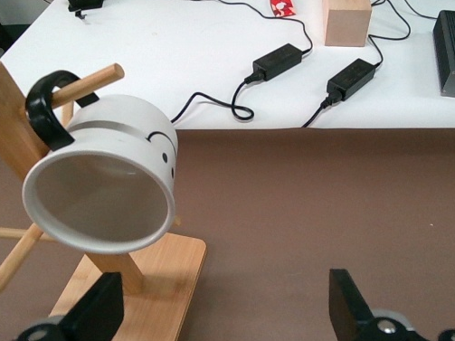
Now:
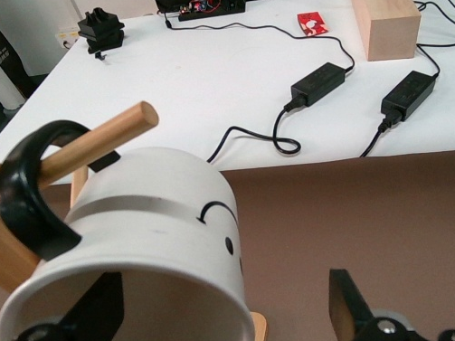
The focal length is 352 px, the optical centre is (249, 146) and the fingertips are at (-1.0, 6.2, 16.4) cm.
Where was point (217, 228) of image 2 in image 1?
[158, 146]
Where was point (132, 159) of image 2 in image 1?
[107, 101]
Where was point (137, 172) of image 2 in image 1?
[109, 108]
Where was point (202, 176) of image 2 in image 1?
[152, 116]
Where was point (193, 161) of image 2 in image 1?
[148, 106]
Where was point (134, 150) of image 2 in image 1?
[108, 95]
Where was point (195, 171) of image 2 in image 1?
[149, 112]
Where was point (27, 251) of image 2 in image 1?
[41, 146]
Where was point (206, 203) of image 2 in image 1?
[153, 131]
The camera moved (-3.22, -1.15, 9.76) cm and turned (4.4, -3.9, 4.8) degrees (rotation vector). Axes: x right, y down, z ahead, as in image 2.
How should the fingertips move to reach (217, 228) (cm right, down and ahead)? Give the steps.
In image 1: (158, 146)
Lens distortion: small
Without the rotation = (158, 146) rotated by (-4.4, 3.9, -4.8) degrees = (184, 179)
Disparity in y = 179 - 228 = -49 px
Pixels from centre = 179 - 146 = 33 px
Depth = (focal length * move down - pixels from centre * move ahead) / disparity = (352 * (-1.15) - 33 * 9.76) / (-49) = (-404.8 - 322.08) / (-49) = -726.88 / (-49) = 14.8 cm
Right of the camera = (x - centre x) * depth / focal length = (217 - 249) * 14.8 / 352 = -1.3 cm
Down from the camera = (y - centre y) * depth / focal length = (228 - 146) * 14.8 / 352 = 3.4 cm
Offset = (right, down, depth) - fingertips = (-1.3, 3.4, 14.8) - (-1.0, 6.2, 16.4) = (-0.3, -2.8, -1.6) cm
If I closed now, would that point be between the fingertips? no
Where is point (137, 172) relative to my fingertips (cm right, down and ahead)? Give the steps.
In image 1: (109, 108)
Lens distortion: small
Without the rotation = (109, 108) rotated by (-4.4, 3.9, -4.8) degrees = (135, 146)
Disparity in y = 146 - 172 = -26 px
Pixels from centre = 146 - 146 = 0 px
Depth = (focal length * move down - pixels from centre * move ahead) / disparity = (352 * (-1.15) - 0 * 9.76) / (-26) = (-404.8 - 0) / (-26) = -404.8 / (-26) = 15.6 cm
Right of the camera = (x - centre x) * depth / focal length = (137 - 249) * 15.6 / 352 = -5.0 cm
Down from the camera = (y - centre y) * depth / focal length = (172 - 146) * 15.6 / 352 = 1.2 cm
Offset = (right, down, depth) - fingertips = (-5.0, 1.2, 15.6) - (-1.0, 6.2, 16.4) = (-4.0, -5.0, -0.8) cm
If I closed now, would that point be between the fingertips? no
